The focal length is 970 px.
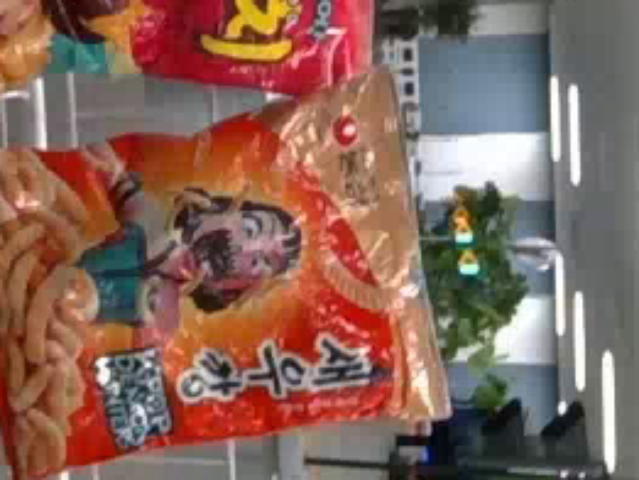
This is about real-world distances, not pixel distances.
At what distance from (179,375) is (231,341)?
0.03 meters

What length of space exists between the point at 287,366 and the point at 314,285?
0.04m

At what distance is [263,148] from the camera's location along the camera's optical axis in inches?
17.08

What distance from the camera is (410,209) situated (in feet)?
1.50

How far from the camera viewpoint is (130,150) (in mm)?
447

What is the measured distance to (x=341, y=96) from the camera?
0.44 metres

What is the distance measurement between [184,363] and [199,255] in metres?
0.06

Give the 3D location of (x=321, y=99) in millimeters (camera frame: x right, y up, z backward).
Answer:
(1, 65, -442)

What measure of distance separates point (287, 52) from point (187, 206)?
0.08 m

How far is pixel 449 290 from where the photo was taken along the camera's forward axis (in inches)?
313.63

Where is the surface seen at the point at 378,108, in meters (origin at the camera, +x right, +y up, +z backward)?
(0.026, 0.061, -0.446)

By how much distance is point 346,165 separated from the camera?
1.457 ft

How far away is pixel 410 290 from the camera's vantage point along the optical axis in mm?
463

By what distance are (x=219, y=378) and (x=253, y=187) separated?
0.310ft

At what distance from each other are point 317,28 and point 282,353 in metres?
0.15

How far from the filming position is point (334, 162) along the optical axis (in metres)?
0.44

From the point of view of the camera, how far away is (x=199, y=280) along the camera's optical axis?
1.429 ft

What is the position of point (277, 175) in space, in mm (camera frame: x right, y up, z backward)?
(-19, 29, -434)
